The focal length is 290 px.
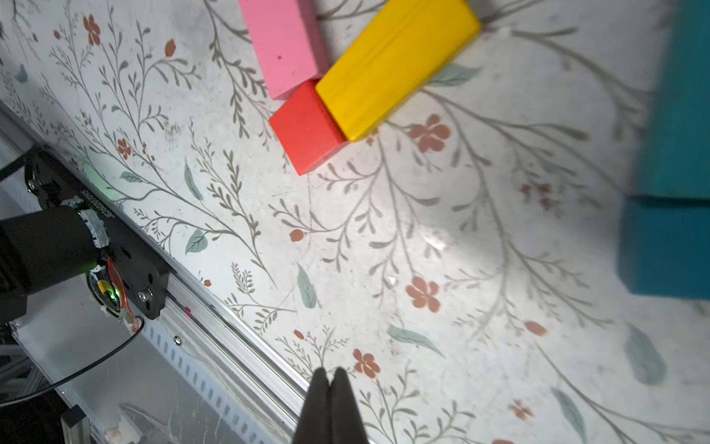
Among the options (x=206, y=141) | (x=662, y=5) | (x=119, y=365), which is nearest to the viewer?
(x=662, y=5)

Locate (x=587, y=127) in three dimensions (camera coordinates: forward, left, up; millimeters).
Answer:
(106, -80, 31)

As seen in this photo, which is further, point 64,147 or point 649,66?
point 64,147

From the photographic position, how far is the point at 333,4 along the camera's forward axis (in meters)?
0.125

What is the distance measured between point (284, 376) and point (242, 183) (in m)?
0.142

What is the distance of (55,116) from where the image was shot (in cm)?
23.8

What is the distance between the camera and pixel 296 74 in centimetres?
12.5

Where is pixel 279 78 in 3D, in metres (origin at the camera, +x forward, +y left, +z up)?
(0.129, 0.035, 0.061)

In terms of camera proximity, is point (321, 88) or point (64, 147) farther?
point (64, 147)

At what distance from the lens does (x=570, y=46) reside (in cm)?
10.1

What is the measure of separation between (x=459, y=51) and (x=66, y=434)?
0.816 m

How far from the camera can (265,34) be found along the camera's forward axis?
124 mm

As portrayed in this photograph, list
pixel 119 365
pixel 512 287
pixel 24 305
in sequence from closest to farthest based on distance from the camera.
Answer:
pixel 512 287
pixel 24 305
pixel 119 365

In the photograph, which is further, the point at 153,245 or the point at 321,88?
the point at 153,245

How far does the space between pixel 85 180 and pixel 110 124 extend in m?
0.082

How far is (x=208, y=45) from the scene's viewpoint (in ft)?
0.506

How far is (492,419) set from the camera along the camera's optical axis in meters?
0.157

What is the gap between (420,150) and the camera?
0.130 meters

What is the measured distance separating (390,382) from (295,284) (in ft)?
0.262

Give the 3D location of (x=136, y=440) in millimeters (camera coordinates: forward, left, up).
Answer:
(411, 331, -308)

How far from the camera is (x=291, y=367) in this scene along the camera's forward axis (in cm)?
21.2

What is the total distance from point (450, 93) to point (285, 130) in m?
0.074

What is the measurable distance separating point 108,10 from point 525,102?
9.84 inches
